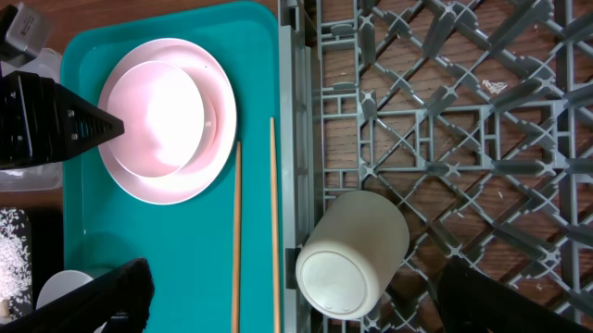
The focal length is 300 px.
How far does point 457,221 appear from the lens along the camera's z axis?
0.267 m

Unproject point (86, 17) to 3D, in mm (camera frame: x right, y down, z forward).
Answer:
(-270, -194, 389)

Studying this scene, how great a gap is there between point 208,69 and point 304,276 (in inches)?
9.01

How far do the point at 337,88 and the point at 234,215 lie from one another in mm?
170

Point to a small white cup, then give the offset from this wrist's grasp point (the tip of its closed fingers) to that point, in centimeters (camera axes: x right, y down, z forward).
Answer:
[352, 254], offset (3.6, 1.9, 8.6)

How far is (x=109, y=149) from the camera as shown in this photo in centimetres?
34.8

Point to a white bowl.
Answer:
(163,117)

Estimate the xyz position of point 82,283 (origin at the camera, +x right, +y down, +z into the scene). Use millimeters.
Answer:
(-239, 134, 336)

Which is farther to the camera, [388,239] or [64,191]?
[64,191]

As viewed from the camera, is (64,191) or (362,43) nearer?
(362,43)

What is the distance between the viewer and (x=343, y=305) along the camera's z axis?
18.7cm

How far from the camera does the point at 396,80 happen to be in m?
0.271

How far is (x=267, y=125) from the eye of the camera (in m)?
0.318

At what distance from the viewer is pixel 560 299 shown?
24.5 cm

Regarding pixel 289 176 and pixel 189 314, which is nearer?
pixel 289 176

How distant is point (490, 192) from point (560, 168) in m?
0.052

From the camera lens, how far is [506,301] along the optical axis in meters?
0.067

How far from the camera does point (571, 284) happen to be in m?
0.234

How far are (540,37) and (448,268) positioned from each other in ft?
0.853
